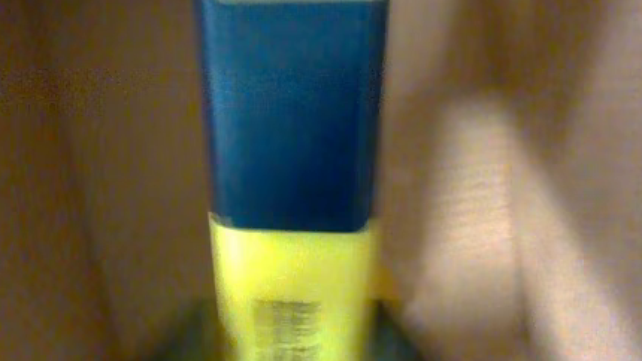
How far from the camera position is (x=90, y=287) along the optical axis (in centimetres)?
14.8

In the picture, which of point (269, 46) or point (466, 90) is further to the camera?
point (466, 90)

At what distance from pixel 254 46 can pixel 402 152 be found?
8.9 centimetres

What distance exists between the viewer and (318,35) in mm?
67

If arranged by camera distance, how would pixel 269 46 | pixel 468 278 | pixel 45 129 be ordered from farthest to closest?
pixel 468 278, pixel 45 129, pixel 269 46

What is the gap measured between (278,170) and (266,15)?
23 mm

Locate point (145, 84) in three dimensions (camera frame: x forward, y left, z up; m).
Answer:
(0.141, 0.053, 0.029)

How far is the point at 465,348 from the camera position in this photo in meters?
0.163

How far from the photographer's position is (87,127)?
0.470ft

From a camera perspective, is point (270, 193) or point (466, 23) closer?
point (270, 193)

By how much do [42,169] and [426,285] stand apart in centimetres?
12.0

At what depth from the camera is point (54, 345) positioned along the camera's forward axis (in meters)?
0.128

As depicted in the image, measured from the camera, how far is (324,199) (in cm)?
7.7

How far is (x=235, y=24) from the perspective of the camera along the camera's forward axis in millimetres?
66

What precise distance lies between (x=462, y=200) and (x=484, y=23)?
0.177ft

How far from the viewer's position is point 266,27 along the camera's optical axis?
0.067 m

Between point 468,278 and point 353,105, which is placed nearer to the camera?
point 353,105

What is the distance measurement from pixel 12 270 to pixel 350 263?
0.286ft

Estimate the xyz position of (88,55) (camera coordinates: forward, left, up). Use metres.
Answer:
(0.139, 0.070, 0.037)

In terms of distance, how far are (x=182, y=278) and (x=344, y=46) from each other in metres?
0.110

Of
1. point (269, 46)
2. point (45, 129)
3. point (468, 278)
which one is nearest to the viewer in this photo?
point (269, 46)

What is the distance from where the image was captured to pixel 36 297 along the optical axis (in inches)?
4.85

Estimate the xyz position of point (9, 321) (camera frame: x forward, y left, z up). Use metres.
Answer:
(0.112, 0.073, -0.033)
